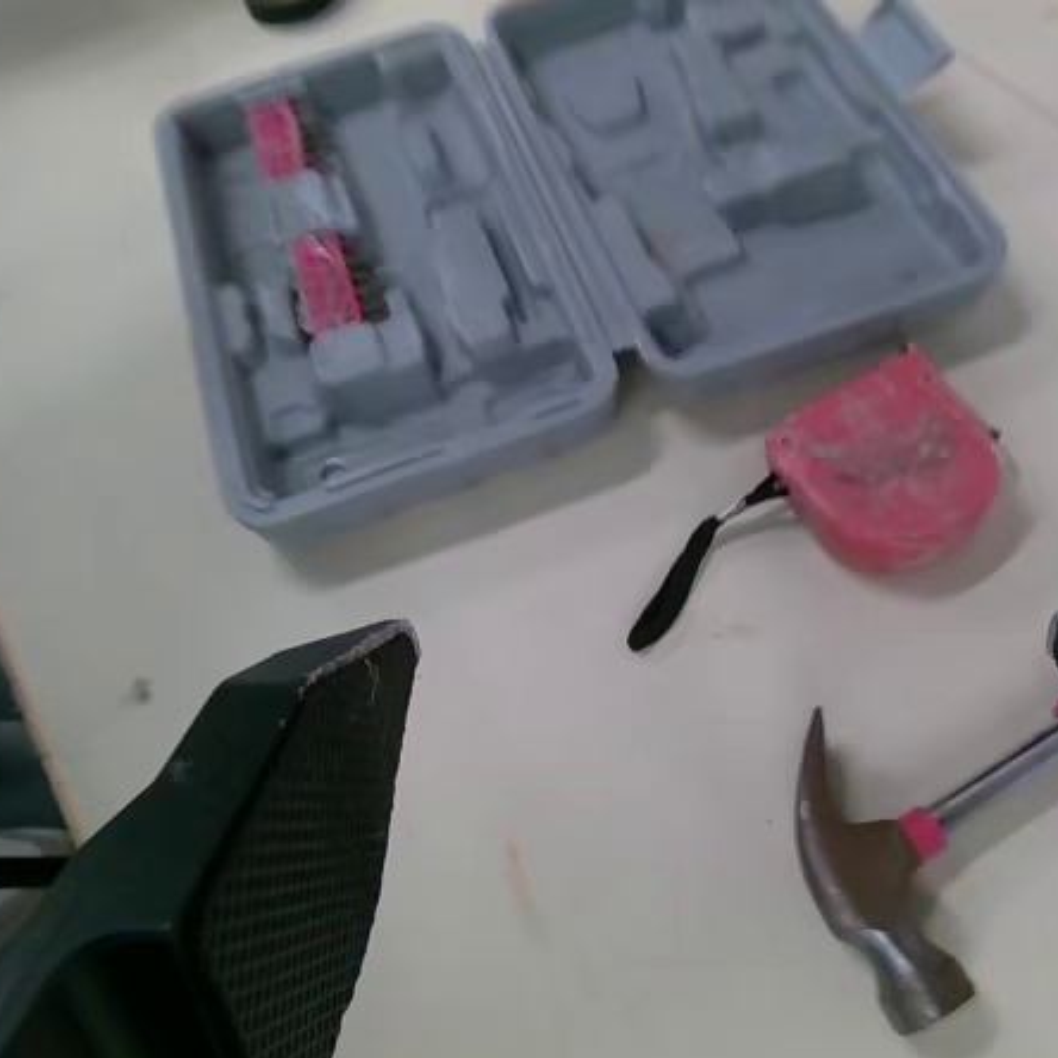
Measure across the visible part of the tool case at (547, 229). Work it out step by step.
True span ~ 25.5 cm
Edge pixels: (194, 335), (914, 121)
Span in the image = sqrt((914 - 194)**2 + (335 - 121)**2) = 751 px
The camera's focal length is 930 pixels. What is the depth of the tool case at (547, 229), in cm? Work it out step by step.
Distance = focal length * true span / span in the image = 930 * 25.5 / 751 = 31.6 cm
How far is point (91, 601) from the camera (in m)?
0.270
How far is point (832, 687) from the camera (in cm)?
25.0
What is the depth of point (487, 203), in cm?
31.9
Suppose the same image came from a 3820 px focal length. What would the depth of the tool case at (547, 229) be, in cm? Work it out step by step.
Distance = focal length * true span / span in the image = 3820 * 25.5 / 751 = 129.7 cm
